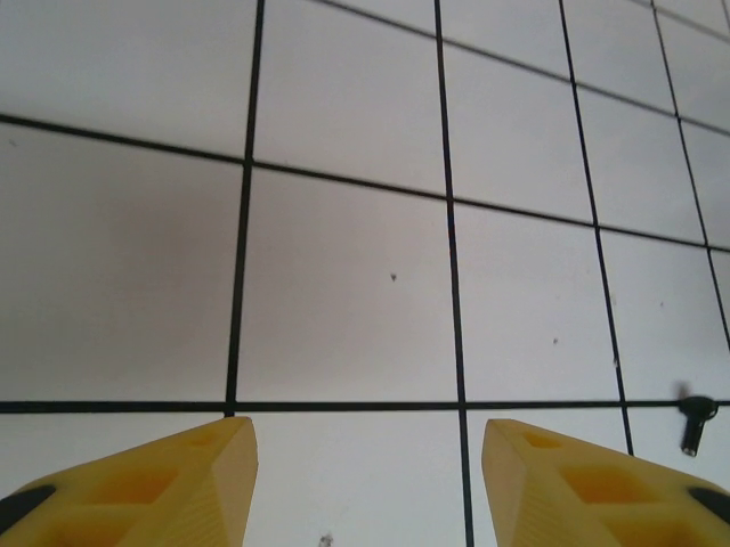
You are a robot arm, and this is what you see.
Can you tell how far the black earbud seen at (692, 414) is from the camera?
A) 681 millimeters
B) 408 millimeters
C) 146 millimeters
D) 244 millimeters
D) 244 millimeters
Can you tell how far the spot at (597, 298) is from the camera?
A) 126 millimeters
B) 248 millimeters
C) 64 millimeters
B) 248 millimeters
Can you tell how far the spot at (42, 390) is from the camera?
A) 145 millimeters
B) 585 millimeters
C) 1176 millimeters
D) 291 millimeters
A) 145 millimeters
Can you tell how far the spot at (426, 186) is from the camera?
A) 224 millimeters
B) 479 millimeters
A) 224 millimeters
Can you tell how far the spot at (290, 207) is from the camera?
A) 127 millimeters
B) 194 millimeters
B) 194 millimeters
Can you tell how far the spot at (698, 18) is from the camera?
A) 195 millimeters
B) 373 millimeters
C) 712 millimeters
B) 373 millimeters
